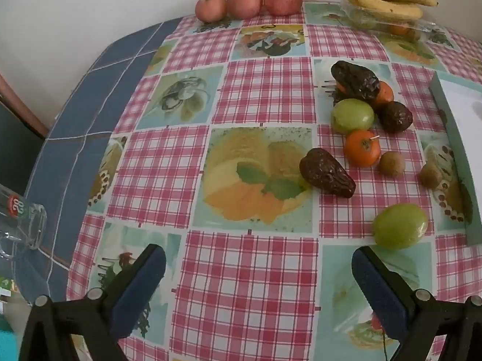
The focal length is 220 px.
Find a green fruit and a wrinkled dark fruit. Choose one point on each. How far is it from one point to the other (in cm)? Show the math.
Green fruit: at (401, 224), depth ≈ 14.7 cm
Wrinkled dark fruit: at (320, 169), depth ≈ 18.3 cm
Offset across the image ≈ 7.4 cm
Depth offset = 18.3 − 14.7 = 3.6 cm
Straight-line distance = √(offset across the image² + depth offset²) = √(7.4² + 3.6²) = 8.2 cm
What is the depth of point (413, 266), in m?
0.156
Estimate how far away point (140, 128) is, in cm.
27.7
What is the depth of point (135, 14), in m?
0.420
